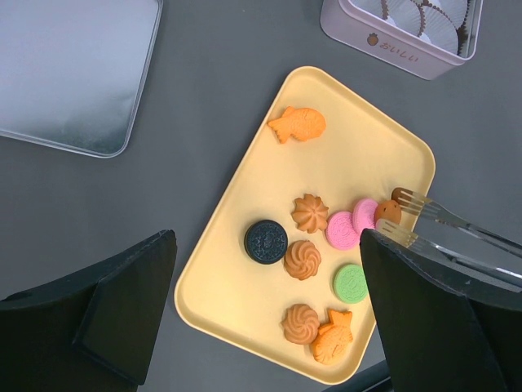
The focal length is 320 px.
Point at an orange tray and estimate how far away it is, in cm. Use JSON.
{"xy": [234, 298], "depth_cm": 32.6}
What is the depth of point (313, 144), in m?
0.363
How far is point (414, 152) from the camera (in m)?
0.404
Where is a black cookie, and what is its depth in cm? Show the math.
Position in the image: (265, 237)
Endpoints: (266, 220), (266, 264)
Apparent size = 264 − 220 = 44 px
Actual size ≈ 4.5 cm
Distance = focal length × actual size / apparent size = 320 × 4.5 / 44 = 32.7 cm
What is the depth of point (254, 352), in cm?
31.9
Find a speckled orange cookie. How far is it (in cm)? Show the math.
Position in the image: (332, 340)
Endpoints: (321, 363), (346, 312)
Apparent size = √((346 − 321)² + (363 − 312)²) = 57 px
Actual size ≈ 5.9 cm
Distance = focal length × actual size / apparent size = 320 × 5.9 / 57 = 33.1 cm
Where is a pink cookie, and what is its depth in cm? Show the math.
Position in the image: (341, 236)
Endpoints: (334, 214), (347, 249)
Apparent size = √((347 − 334)² + (249 − 214)²) = 37 px
Actual size ≈ 4.2 cm
Distance = focal length × actual size / apparent size = 320 × 4.2 / 37 = 36.3 cm
